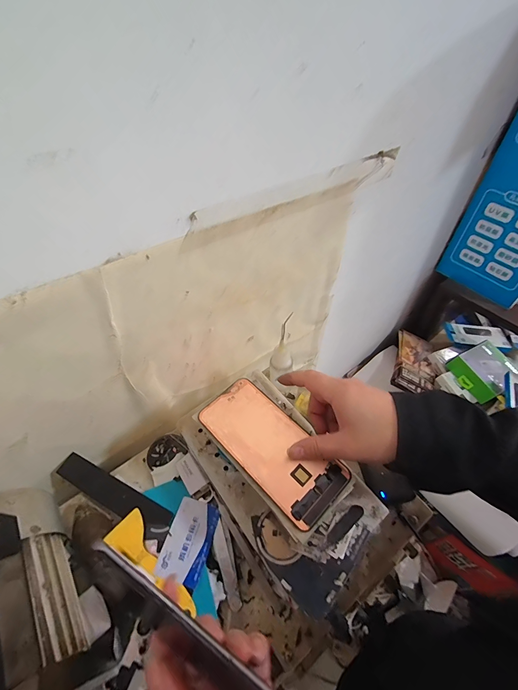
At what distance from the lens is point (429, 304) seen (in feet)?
3.380

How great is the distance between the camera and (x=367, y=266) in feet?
3.450

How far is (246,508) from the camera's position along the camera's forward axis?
344 mm

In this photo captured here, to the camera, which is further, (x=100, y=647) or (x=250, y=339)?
(x=250, y=339)

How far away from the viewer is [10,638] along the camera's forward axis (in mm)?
242

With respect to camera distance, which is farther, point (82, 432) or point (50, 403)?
point (82, 432)

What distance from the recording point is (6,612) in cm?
25.1

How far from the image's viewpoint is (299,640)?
1.099 ft

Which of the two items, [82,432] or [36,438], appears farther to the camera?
[82,432]

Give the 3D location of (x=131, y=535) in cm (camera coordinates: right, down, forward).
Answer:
(-15.3, 22.7, 37.3)

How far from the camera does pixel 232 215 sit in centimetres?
38.5

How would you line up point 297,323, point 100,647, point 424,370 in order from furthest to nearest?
point 424,370 → point 297,323 → point 100,647

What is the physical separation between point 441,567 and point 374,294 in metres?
0.997

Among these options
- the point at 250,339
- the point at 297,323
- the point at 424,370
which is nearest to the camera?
the point at 250,339

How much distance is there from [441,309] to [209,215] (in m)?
0.926

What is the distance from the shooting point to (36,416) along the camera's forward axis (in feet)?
1.262

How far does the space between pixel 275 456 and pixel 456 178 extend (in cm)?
81.7

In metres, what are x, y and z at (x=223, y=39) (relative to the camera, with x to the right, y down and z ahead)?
(-0.084, -0.724, 0.741)

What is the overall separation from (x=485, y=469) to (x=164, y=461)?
0.380m

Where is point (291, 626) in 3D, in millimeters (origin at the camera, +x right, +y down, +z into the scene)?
(36, 308, 342)

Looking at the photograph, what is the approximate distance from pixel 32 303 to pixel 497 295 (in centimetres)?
104.1

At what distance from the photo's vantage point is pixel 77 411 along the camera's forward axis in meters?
0.421

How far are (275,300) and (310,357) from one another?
285 millimetres
